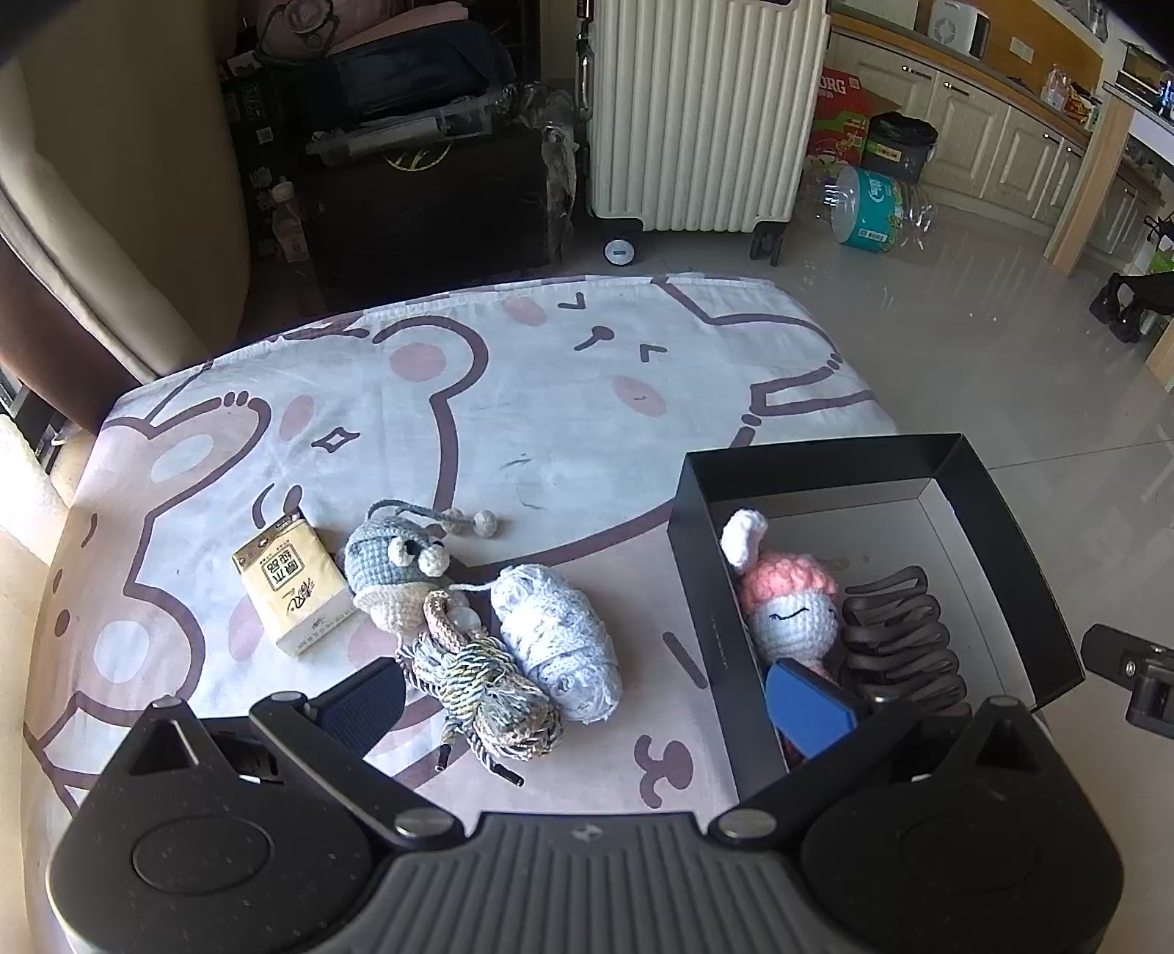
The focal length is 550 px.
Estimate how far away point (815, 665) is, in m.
0.229
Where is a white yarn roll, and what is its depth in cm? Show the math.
Location: (552, 630)
Edge pixels: (510, 567), (608, 716)
Apparent size = √((608 − 510)² + (716 − 567)²) = 178 px
Real size ≈ 8.3 cm
Distance from the camera = focal length × real size ÷ apparent size = 550 × 8.3 ÷ 178 = 25.6 cm
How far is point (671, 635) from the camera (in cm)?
28.6
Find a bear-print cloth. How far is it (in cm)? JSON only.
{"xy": [552, 405], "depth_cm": 37.9}
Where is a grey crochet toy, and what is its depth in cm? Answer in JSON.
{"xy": [393, 564], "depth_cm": 25.7}
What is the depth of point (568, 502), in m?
0.333
